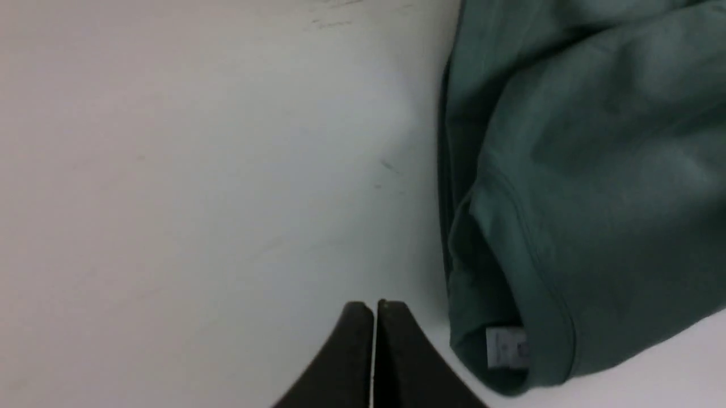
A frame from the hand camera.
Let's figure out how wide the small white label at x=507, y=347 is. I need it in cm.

2.0 centimeters

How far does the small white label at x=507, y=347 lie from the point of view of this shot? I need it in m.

0.261 meters

